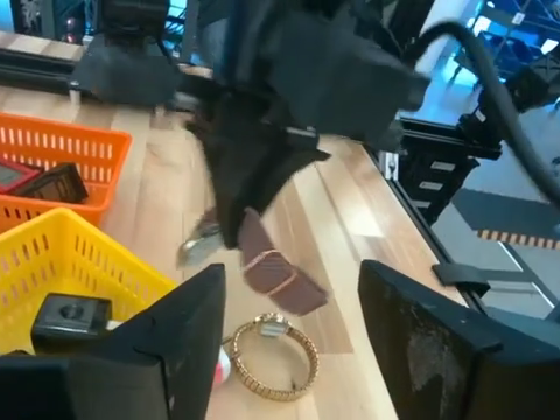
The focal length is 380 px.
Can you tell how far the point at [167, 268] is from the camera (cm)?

31.1 cm

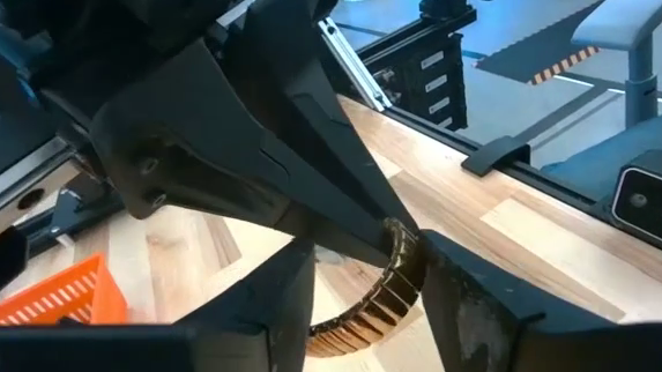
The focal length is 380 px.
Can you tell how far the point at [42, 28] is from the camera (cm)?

7.9 cm

